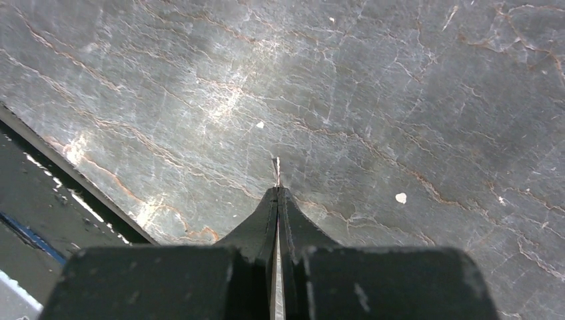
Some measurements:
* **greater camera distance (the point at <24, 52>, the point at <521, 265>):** The point at <24, 52>.
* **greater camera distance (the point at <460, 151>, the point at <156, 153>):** The point at <156, 153>.
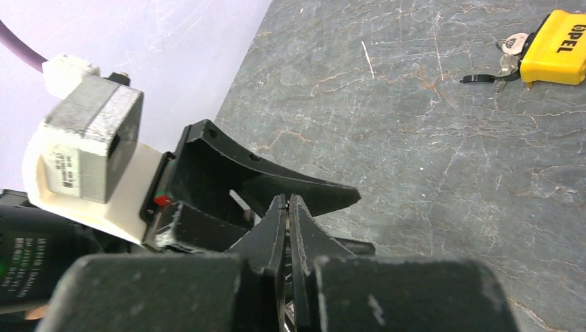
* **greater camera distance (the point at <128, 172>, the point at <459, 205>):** The point at <459, 205>.
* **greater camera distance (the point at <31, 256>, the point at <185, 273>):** The point at <31, 256>.
